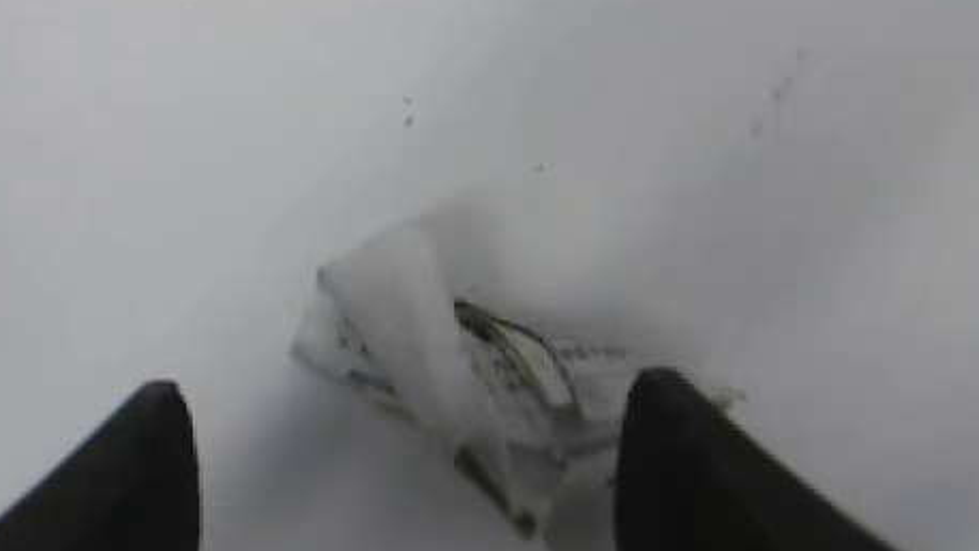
[request] Could you work out how far sideways the hand must move to line up with the paper at (474, 369)?
[reply] Close to 0.009 metres to the right.
[request] Report the distance the paper at (474, 369) lies ahead of the fingertips along the gripper's heading.
[reply] 0.030 metres along the approach axis.
